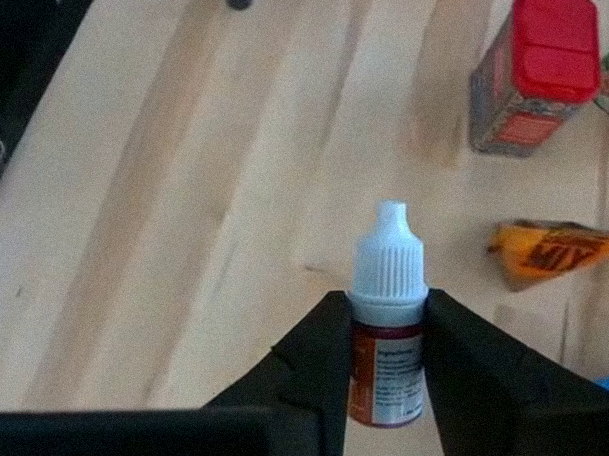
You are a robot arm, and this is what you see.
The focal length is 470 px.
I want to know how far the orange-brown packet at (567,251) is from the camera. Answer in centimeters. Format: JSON {"estimate_cm": 23.0}
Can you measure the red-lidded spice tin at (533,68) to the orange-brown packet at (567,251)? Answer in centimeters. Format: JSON {"estimate_cm": 9.6}
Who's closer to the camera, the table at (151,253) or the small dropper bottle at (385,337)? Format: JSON {"estimate": "small dropper bottle"}
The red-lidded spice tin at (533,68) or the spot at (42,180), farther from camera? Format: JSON {"estimate": "spot at (42,180)"}
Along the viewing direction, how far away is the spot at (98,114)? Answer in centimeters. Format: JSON {"estimate_cm": 32.0}
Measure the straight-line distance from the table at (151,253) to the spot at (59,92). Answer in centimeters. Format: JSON {"estimate_cm": 12.9}
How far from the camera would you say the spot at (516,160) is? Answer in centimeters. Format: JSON {"estimate_cm": 30.4}
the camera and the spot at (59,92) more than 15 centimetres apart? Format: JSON {"estimate": true}
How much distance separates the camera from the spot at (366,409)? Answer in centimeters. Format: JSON {"estimate_cm": 9.9}
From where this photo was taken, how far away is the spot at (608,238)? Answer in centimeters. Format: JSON {"estimate_cm": 21.4}
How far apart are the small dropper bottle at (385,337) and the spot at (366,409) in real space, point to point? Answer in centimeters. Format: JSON {"estimate_cm": 1.7}
